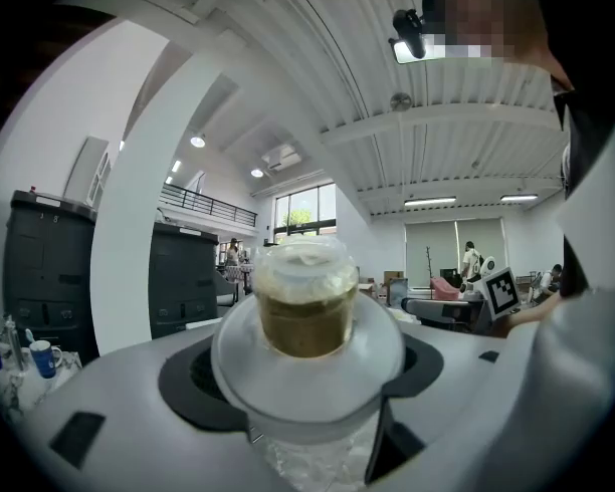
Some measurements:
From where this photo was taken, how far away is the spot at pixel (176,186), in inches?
About 176.9 inches.
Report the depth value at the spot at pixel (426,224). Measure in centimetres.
About 422.6 centimetres.
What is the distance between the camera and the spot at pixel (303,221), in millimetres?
About 6827 millimetres.
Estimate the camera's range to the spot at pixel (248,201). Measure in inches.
About 302.7 inches.
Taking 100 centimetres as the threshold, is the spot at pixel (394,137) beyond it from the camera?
Yes.
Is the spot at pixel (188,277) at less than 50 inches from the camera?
Yes.
